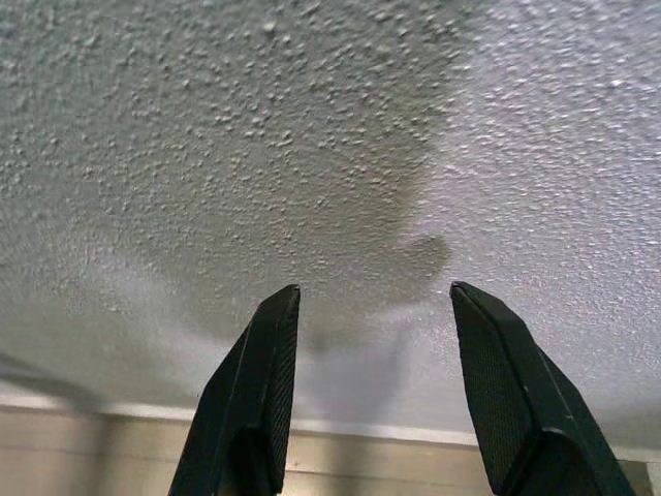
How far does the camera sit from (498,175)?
11.2cm

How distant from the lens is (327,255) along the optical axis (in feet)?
0.490

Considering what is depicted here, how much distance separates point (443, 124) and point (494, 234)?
0.168 feet

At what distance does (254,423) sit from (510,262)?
11.4cm

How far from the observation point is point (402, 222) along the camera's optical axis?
132 mm

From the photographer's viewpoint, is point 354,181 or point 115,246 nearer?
point 354,181

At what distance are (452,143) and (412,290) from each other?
8.0 centimetres

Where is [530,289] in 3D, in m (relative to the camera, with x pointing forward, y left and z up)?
(0.166, -0.079, -0.019)

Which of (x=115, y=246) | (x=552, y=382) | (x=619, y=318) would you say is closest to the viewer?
(x=552, y=382)

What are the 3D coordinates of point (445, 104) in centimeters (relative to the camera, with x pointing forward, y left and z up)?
(9.5, -2.6, 3.1)

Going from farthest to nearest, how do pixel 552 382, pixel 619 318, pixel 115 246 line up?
1. pixel 619 318
2. pixel 115 246
3. pixel 552 382

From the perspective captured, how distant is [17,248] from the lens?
0.154m

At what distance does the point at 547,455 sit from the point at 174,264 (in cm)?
13.5

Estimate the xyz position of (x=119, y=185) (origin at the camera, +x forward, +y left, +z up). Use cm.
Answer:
(12.0, 6.1, 1.7)

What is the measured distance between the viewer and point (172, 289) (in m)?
0.180

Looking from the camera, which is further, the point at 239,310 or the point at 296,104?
the point at 239,310

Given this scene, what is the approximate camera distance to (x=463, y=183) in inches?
4.41

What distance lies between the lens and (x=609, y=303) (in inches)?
6.86

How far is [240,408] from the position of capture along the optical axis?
0.068 m

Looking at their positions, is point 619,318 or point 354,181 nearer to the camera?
point 354,181

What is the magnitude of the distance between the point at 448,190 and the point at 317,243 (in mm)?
49

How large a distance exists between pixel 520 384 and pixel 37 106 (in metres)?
0.119

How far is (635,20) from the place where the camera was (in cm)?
7.9
